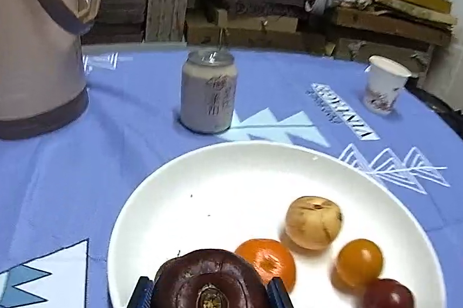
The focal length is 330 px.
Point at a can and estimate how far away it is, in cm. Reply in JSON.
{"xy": [208, 86], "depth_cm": 34.8}
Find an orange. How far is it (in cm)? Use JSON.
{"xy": [268, 257], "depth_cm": 20.4}
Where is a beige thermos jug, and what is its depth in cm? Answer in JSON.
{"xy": [28, 11], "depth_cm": 26.9}
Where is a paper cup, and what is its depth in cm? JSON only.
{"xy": [388, 77], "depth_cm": 44.5}
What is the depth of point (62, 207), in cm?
28.6
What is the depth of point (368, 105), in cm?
50.0
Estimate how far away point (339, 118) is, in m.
0.46
